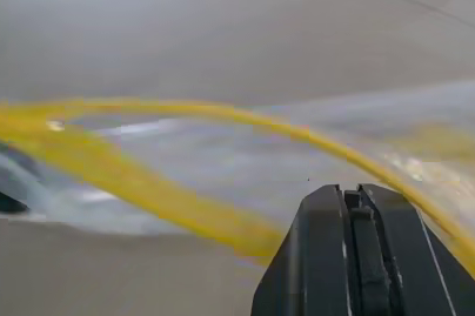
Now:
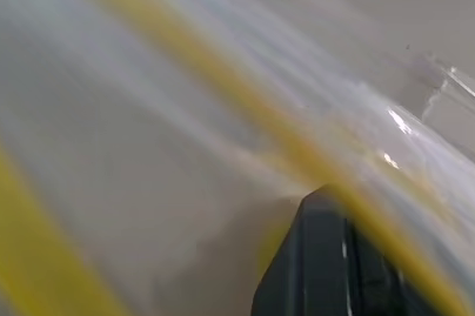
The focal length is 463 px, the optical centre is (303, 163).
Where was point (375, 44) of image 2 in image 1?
out of view
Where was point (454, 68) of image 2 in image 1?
out of view
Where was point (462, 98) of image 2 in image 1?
out of view
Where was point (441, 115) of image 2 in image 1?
out of view
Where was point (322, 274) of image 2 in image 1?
on the gripper
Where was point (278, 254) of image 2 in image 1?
on the gripper
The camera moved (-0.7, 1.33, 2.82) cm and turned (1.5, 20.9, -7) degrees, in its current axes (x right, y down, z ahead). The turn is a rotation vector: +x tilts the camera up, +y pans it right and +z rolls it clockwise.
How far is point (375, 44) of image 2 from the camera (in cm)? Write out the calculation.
Same point in image 1: out of view, so can't triangulate
Depth ≈ 23.2 cm
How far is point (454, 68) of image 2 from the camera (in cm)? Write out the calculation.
Same point in image 1: out of view, so can't triangulate
Depth ≈ 23.8 cm
